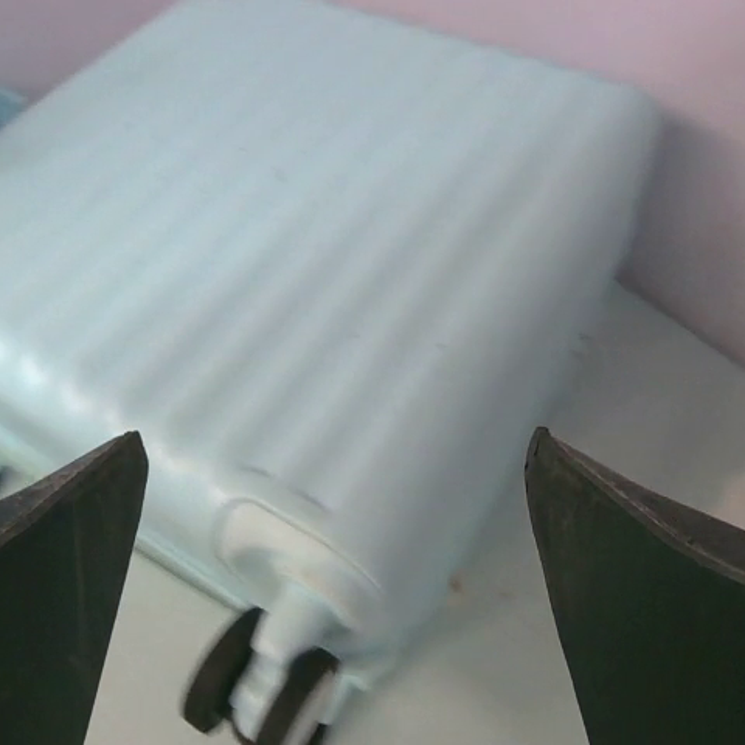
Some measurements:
**Question:** Someone directly behind the camera, looking where it looks, wants to face the wheel @ [205, 710]. Should they turn left or right? Format: JSON
**Answer:** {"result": "left"}

**Question:** A crop window starts centred on the image; to move it farther from the wheel @ [205, 710], should it slide left or right? Format: JSON
**Answer:** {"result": "right"}

